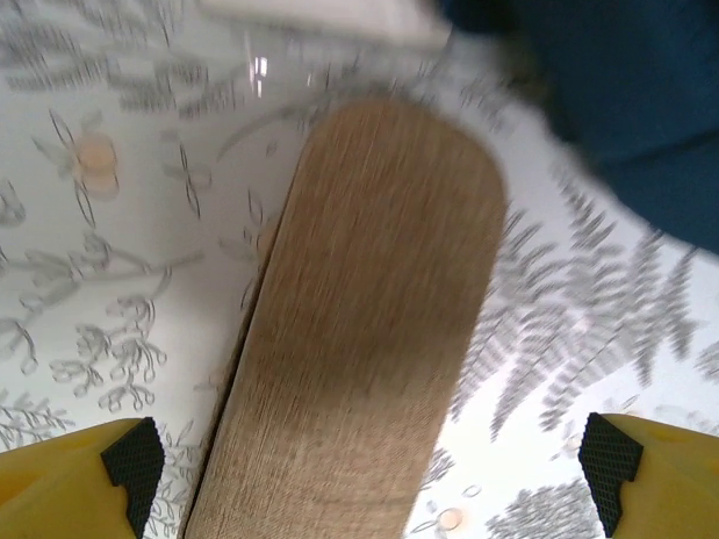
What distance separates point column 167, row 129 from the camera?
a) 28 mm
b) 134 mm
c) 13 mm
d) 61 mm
b) 134 mm
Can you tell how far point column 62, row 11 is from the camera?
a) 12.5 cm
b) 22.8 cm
a) 12.5 cm
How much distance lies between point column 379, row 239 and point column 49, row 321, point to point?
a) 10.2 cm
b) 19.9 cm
a) 10.2 cm
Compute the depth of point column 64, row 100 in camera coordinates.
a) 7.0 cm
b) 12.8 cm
b) 12.8 cm
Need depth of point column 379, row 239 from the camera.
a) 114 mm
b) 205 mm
a) 114 mm
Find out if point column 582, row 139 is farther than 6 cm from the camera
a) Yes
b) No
a) Yes
